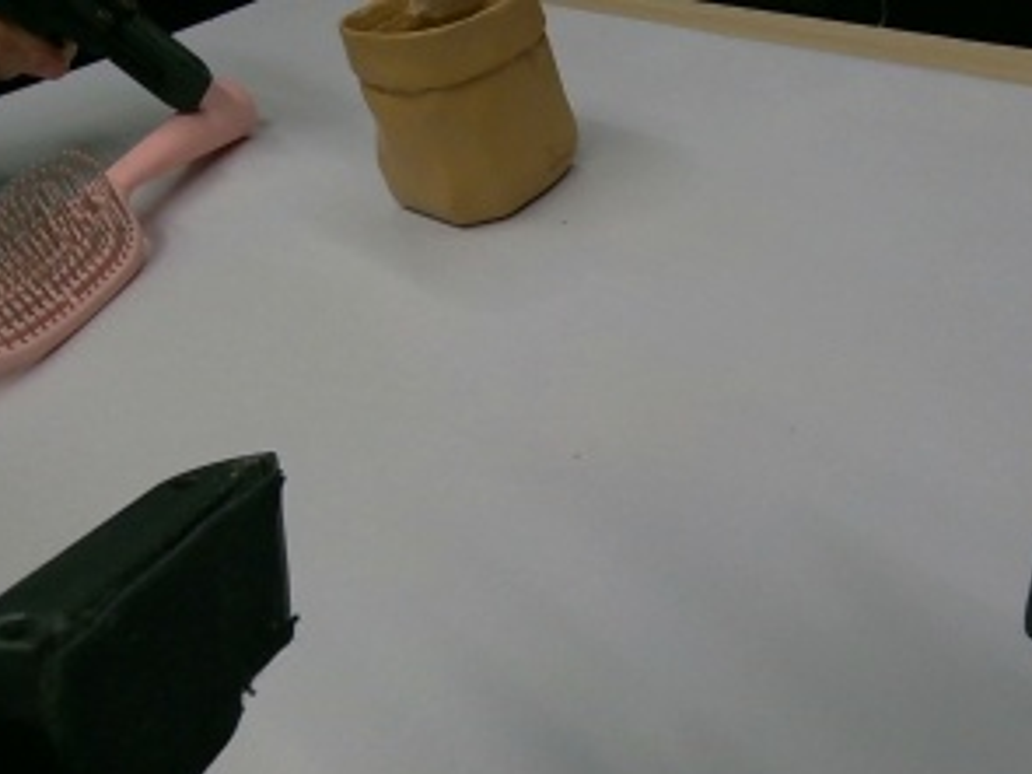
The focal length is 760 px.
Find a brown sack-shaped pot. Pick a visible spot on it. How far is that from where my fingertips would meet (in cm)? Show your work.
Where the fingertips would meet: pixel (639, 464), depth ≈ 11.2 cm
Brown sack-shaped pot: pixel (460, 78), depth ≈ 27.2 cm
Forward = object depth - fingertip depth = 27.2 - 11.2 = 16.0 cm
Right of the fingertips ≈ -5.2 cm
Down from the fingertips ≈ -12.9 cm
Straight-line distance = √(forward² + right² + down²) = √(16.0² + (-5.2)² + (-12.9)²) = 21.2 cm
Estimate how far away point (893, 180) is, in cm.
29.8
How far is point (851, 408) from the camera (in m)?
0.215
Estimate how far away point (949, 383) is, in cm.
21.6
